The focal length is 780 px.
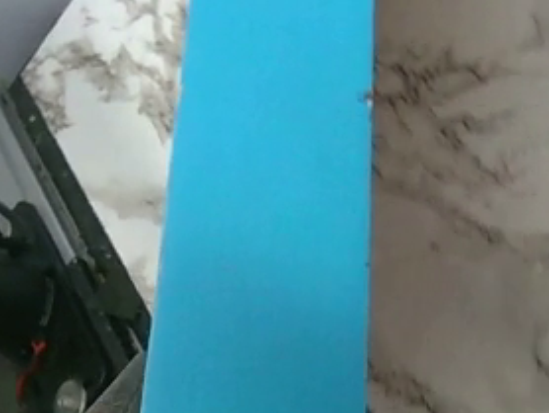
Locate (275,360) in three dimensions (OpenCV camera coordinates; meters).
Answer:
(0.000, 0.018, 0.089)

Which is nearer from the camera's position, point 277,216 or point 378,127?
point 277,216

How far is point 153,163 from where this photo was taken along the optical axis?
51.7 cm

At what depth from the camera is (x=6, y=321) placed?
1.600 ft

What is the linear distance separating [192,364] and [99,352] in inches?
15.96

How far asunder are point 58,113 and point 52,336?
19.6 cm

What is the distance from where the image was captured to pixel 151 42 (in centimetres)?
56.8

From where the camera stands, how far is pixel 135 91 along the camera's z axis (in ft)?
1.836

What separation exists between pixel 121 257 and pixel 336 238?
16.72 inches

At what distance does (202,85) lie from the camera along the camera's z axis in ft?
0.339

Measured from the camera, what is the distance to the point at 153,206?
501mm

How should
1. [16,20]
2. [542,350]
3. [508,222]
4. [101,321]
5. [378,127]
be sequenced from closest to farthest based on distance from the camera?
1. [542,350]
2. [508,222]
3. [378,127]
4. [101,321]
5. [16,20]

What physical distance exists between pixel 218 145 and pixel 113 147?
467mm

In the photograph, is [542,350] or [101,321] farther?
[101,321]

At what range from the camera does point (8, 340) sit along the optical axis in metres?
0.497

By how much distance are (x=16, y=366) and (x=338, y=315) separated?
0.483 metres

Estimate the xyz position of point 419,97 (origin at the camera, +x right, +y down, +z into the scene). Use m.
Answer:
(0.072, -0.054, 0.392)

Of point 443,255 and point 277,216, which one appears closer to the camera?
point 277,216

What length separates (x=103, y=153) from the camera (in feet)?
1.833

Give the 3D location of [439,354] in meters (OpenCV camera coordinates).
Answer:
(0.072, 0.065, 0.335)

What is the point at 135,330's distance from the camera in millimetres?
472

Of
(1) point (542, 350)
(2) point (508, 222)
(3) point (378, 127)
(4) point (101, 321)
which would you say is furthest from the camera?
(4) point (101, 321)

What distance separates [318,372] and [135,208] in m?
0.436
